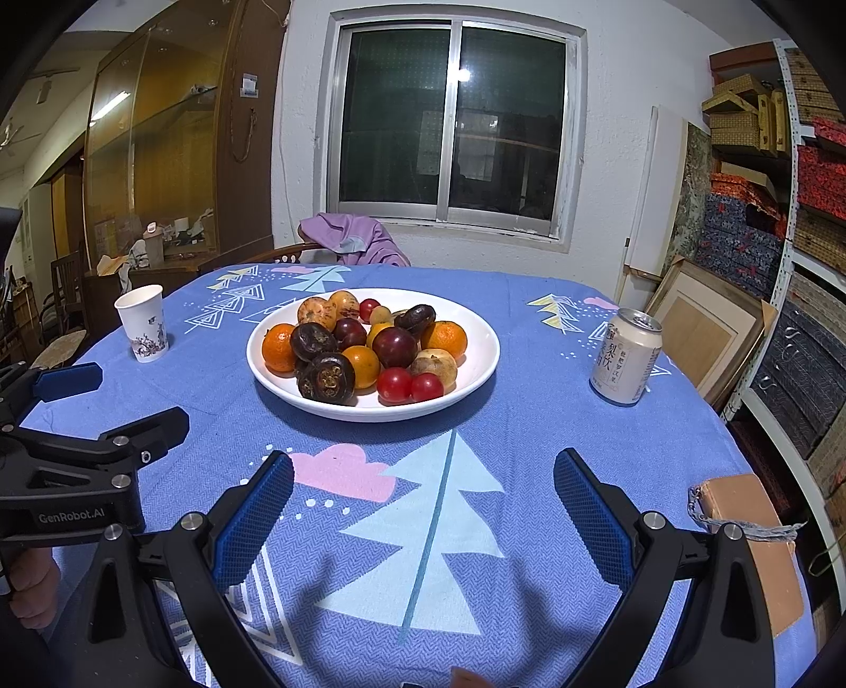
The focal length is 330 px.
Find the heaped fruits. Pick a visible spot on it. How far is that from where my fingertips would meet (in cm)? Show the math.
Where the fingertips would meet: at (428, 450), depth ≈ 12.9 cm
Heaped fruits: at (365, 350), depth ≈ 27.7 cm
Ahead = object depth - fingertip depth = 27.7 - 12.9 = 14.8 cm
Right of the fingertips ≈ -5.2 cm
Down from the fingertips ≈ -4.6 cm
Straight-line distance = √(ahead² + right² + down²) = √(14.8² + (-5.2)² + (-4.6)²) = 16.3 cm
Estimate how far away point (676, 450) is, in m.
0.24
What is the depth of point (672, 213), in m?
1.06
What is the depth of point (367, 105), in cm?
118.0
